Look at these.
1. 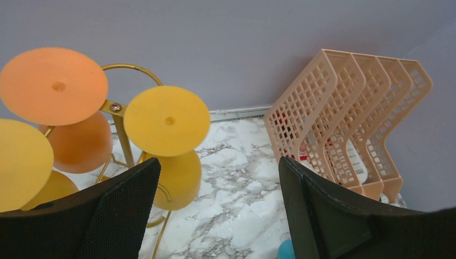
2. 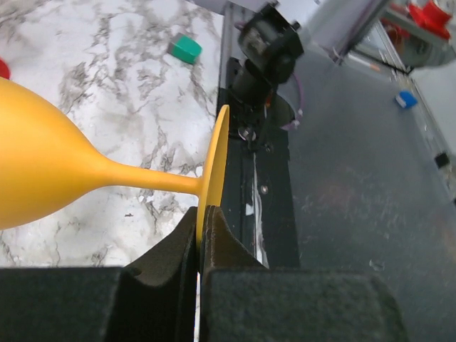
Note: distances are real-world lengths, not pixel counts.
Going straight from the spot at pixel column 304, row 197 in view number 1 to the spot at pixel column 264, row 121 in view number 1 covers 0.602 m.
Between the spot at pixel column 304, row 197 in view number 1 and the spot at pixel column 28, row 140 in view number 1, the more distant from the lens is the spot at pixel column 28, row 140 in view number 1.
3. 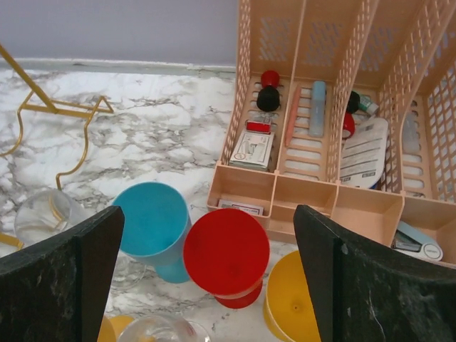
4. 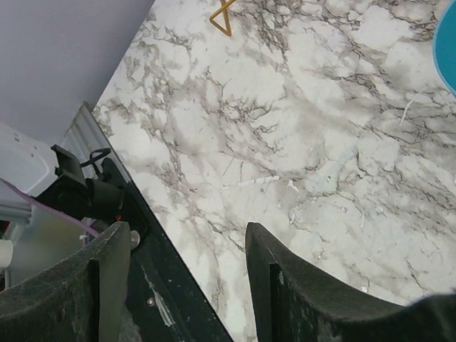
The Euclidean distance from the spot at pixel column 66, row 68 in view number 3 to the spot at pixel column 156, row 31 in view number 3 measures 0.234 m.
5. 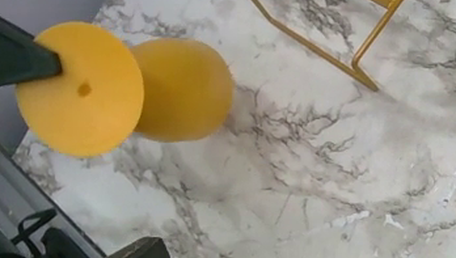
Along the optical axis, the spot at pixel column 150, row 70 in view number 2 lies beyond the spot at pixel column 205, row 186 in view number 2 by 0.361 m.
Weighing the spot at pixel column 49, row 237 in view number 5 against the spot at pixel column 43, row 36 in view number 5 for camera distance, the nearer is the spot at pixel column 43, row 36 in view number 5.
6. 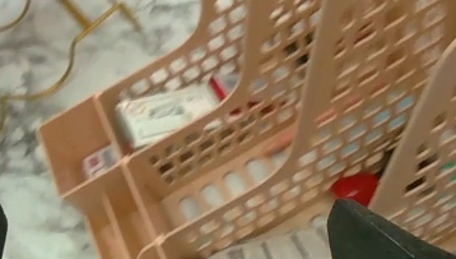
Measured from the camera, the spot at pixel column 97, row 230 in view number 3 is 0.117 m away.
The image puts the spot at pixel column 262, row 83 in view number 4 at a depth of 0.496 m.
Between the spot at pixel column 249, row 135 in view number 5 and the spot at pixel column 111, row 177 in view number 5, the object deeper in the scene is the spot at pixel column 111, row 177 in view number 5.
